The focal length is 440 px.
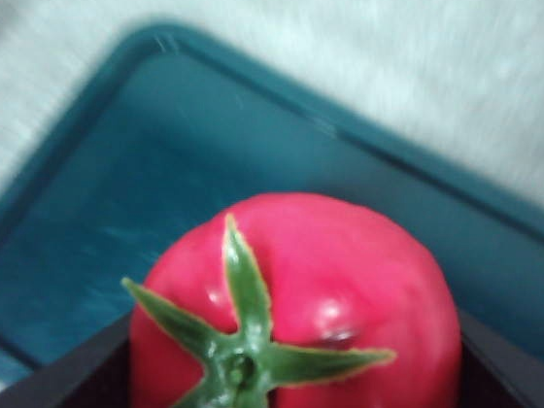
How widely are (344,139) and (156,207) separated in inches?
3.21

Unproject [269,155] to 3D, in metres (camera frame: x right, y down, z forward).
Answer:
(-0.001, -0.020, 0.181)

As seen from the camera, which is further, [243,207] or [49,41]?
[49,41]

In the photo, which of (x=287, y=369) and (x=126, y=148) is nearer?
(x=287, y=369)

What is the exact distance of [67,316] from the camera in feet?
0.563

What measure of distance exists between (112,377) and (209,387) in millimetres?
19

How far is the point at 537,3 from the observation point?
191 mm

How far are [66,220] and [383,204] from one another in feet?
0.417

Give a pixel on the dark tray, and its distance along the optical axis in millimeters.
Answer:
(89, 243), 178 millimeters

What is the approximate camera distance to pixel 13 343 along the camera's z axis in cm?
17.1

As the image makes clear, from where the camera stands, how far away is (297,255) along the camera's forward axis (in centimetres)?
8.4

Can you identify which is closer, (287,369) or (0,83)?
(287,369)

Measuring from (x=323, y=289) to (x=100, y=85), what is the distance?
0.153 m

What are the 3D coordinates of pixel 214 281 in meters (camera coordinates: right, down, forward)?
(-0.011, 0.015, 0.084)

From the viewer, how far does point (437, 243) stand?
16.7 cm

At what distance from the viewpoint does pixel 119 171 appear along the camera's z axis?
18.4 cm

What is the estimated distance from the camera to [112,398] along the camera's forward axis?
0.083m

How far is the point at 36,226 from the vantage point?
0.594 ft
